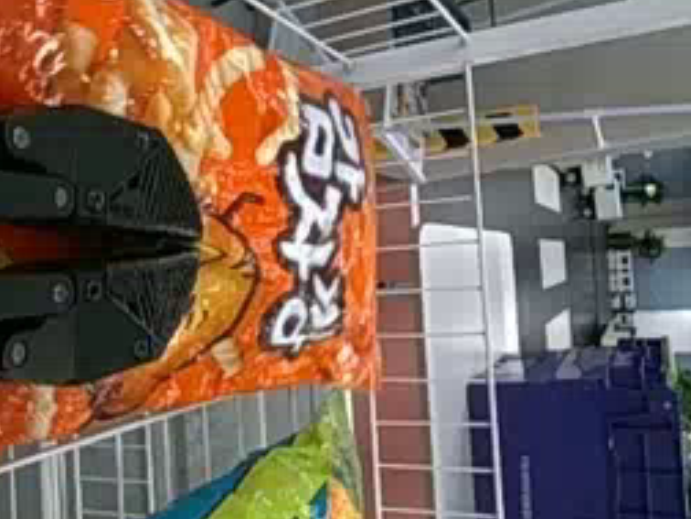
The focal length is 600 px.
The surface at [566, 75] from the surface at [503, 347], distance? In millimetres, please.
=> Approximately 1164mm.
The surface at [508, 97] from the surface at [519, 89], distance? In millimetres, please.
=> Approximately 46mm.
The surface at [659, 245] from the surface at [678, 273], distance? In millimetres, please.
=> Approximately 533mm.
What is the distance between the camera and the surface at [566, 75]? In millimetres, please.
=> About 1890mm from the camera.
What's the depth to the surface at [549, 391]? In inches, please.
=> Maybe 36.0in.
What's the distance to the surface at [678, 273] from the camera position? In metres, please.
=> The camera is 9.200m from the surface at [678, 273].
